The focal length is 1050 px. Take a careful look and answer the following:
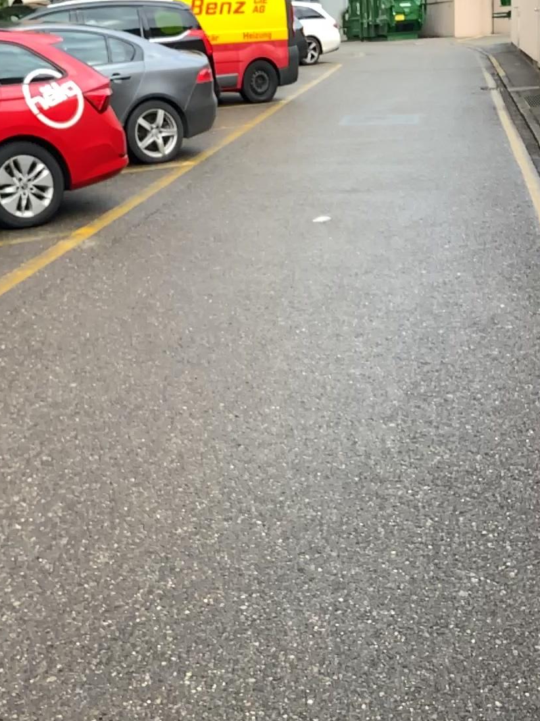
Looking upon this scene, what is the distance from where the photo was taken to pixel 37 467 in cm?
373

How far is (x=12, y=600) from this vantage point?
291 centimetres

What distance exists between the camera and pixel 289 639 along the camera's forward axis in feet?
8.77

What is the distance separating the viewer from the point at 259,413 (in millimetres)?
4093

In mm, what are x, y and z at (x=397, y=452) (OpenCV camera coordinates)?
(455, 327, 3725)

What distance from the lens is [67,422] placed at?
4087 mm

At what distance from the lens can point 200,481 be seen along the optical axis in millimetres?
3555

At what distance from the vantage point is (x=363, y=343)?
477 cm

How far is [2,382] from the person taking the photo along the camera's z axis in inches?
178

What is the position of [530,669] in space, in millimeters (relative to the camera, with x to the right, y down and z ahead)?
(626, 742, 2500)

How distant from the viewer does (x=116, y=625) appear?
2.77 m

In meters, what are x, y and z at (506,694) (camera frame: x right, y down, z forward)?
(0.55, 0.77, 2.42)
